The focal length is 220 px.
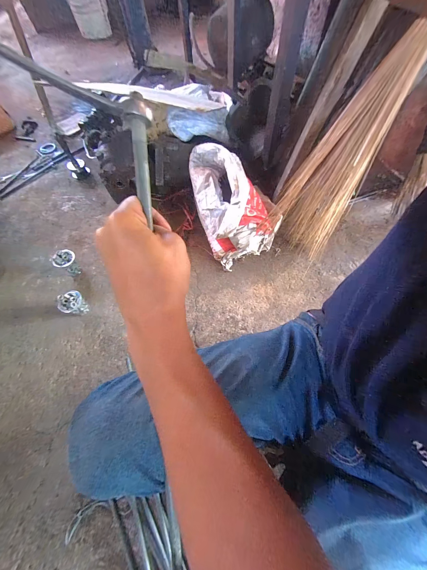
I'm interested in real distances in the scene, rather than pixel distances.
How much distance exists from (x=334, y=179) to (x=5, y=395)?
1266 mm

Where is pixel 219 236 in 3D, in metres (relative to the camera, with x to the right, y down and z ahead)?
(0.022, -0.163, 0.750)

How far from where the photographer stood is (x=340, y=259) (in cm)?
84.8

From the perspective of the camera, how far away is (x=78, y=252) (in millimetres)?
916

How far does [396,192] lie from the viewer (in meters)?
0.942

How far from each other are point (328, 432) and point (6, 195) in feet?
5.074

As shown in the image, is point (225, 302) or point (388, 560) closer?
point (388, 560)

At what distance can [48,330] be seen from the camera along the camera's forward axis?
30.64 inches

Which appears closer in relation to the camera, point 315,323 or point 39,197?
point 315,323

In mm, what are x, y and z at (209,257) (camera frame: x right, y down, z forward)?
(-17, -110, 881)

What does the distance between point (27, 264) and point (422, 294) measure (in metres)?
1.176

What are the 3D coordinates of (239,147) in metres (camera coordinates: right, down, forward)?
(0.119, -0.634, 1.029)

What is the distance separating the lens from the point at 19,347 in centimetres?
76.1

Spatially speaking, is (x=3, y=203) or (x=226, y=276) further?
(x=3, y=203)

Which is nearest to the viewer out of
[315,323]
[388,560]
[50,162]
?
[388,560]

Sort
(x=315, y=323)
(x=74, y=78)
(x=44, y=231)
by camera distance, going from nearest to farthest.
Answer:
(x=315, y=323) < (x=44, y=231) < (x=74, y=78)

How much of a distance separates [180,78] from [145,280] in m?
2.118

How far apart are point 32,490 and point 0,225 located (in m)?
1.030

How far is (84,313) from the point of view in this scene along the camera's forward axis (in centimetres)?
78.9

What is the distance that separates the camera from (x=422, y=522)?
25.9 cm

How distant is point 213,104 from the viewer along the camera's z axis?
114.6cm

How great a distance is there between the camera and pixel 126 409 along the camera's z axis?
235 millimetres

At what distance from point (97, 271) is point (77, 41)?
2206mm
